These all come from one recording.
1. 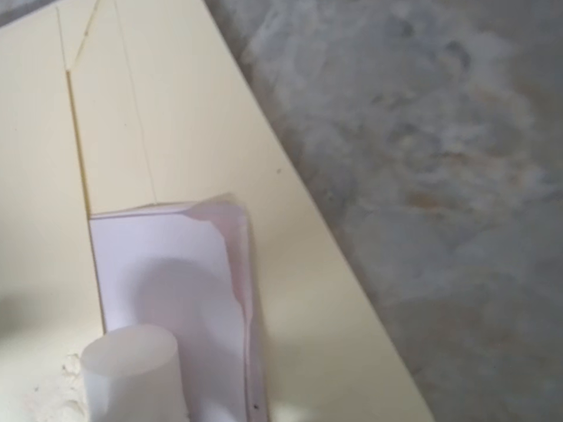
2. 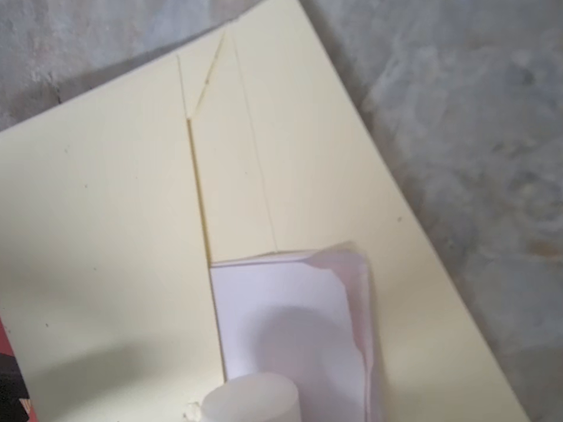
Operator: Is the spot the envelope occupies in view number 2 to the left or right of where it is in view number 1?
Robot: Right.
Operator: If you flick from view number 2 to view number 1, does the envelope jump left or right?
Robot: Left.
